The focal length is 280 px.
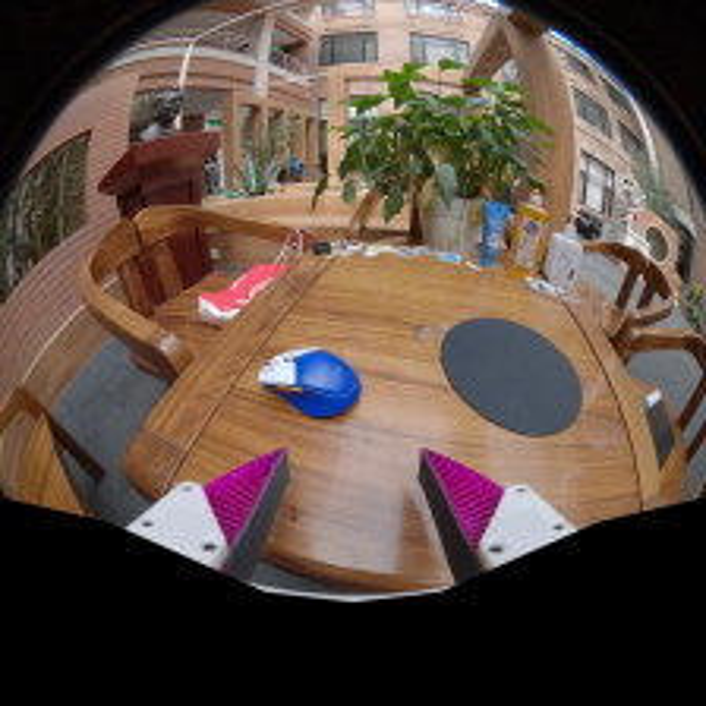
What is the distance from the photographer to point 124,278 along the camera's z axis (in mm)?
632

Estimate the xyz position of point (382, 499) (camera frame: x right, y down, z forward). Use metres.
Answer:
(0.023, 0.116, 0.195)

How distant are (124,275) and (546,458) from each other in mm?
1087

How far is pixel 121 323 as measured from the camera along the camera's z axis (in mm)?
383

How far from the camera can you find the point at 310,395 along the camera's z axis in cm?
25.2

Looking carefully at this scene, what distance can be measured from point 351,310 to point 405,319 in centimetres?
8.0

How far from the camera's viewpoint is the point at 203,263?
1.548 m

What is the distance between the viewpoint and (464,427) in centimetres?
24.8

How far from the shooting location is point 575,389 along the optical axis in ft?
0.899

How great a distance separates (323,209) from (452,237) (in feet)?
4.050

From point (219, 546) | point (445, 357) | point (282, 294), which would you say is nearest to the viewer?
point (219, 546)

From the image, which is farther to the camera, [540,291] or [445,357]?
[540,291]

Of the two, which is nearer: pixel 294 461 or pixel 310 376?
pixel 294 461

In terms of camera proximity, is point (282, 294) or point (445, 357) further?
point (282, 294)

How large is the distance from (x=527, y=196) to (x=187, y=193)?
205.5cm

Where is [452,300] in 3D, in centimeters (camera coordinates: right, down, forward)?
(16.6, -8.6, 43.8)

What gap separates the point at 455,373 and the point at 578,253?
51.7 centimetres

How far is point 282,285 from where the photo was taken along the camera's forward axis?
1.549ft

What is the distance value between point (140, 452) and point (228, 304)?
515mm

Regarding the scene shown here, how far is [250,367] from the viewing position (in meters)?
0.311

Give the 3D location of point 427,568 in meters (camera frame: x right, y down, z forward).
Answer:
(0.053, 0.157, 0.146)

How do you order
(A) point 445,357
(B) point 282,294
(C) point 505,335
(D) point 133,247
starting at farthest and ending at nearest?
(D) point 133,247, (B) point 282,294, (C) point 505,335, (A) point 445,357

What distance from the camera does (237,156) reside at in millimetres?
4119
